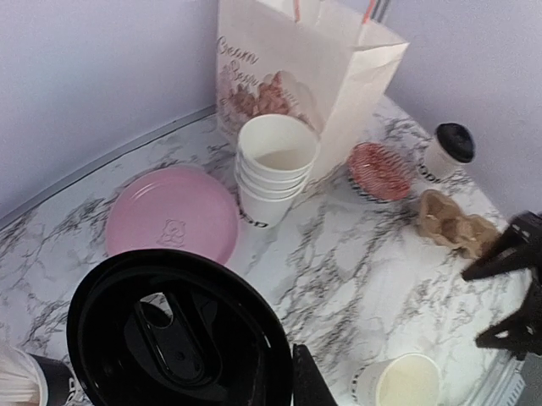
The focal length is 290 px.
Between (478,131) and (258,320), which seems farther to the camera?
(478,131)

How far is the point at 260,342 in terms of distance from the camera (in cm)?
9.0

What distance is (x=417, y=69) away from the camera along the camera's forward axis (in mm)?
616

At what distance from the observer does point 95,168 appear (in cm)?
43.8

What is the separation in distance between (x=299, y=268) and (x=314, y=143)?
188 millimetres

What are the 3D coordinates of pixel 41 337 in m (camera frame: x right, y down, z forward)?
(-0.346, 0.189, 0.292)

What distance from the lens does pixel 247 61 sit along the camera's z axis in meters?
0.333

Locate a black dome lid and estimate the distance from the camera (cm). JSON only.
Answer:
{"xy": [169, 330], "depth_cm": 10.0}

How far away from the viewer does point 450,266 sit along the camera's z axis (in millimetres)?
446

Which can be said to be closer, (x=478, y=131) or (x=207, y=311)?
(x=207, y=311)

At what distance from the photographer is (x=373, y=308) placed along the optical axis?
39.4cm

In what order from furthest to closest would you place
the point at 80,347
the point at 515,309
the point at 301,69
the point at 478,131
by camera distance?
1. the point at 478,131
2. the point at 515,309
3. the point at 301,69
4. the point at 80,347

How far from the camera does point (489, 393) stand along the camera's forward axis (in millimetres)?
335

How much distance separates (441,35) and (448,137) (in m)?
0.305

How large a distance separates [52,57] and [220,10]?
24.1 cm

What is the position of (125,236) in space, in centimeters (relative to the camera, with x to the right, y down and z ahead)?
(-22.2, 4.1, 38.1)

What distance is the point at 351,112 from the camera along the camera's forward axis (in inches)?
12.50

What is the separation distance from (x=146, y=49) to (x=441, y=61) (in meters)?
0.638
